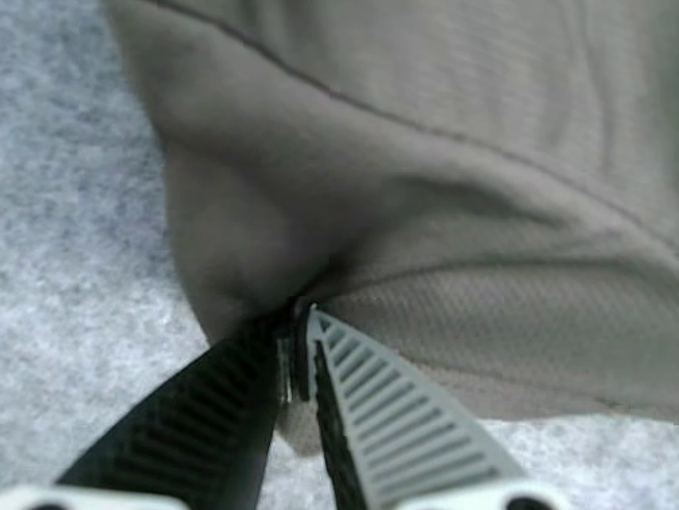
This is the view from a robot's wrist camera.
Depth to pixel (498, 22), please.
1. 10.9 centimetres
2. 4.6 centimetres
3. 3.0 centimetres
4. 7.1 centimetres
1.
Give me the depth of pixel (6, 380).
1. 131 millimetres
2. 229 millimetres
1.
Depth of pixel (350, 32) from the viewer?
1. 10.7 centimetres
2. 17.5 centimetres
1.
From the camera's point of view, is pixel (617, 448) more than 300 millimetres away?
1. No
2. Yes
1.
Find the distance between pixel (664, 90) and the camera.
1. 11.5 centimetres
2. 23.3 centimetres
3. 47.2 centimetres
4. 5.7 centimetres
1.
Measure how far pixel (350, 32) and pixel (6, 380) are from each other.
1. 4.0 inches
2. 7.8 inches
1.
